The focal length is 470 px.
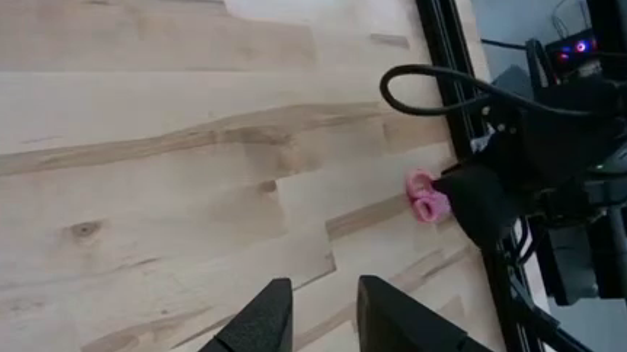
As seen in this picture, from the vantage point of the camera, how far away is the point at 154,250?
0.280 metres

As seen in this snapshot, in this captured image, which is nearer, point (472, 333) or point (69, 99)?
point (69, 99)

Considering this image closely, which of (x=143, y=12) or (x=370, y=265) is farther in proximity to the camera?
(x=370, y=265)

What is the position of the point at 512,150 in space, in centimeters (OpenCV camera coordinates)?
(15.4, -1.9, 38.0)

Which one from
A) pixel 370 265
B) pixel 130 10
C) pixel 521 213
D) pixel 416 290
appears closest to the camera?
pixel 130 10

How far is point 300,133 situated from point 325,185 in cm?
5.0

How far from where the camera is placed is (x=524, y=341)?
60.0cm

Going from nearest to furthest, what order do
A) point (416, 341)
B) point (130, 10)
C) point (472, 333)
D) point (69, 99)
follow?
point (416, 341) → point (69, 99) → point (130, 10) → point (472, 333)

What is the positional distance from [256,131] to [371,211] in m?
0.148

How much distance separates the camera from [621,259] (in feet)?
2.976

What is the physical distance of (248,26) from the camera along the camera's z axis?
1.292 feet

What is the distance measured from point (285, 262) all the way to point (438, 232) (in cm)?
24.2

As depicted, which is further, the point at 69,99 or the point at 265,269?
the point at 265,269

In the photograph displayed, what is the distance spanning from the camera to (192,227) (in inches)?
12.04

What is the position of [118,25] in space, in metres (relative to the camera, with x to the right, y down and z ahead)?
(-0.126, -0.097, 0.303)

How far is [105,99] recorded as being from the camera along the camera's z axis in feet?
0.928

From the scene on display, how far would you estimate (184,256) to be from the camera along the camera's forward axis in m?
0.295

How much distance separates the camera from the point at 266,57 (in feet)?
1.322

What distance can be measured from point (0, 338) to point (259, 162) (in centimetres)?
20.9

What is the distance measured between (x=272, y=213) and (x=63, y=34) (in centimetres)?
18.4

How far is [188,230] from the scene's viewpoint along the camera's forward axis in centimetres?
30.2

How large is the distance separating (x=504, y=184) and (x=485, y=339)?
0.858 feet

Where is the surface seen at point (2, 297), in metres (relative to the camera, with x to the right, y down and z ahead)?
(-0.152, 0.059, 0.215)
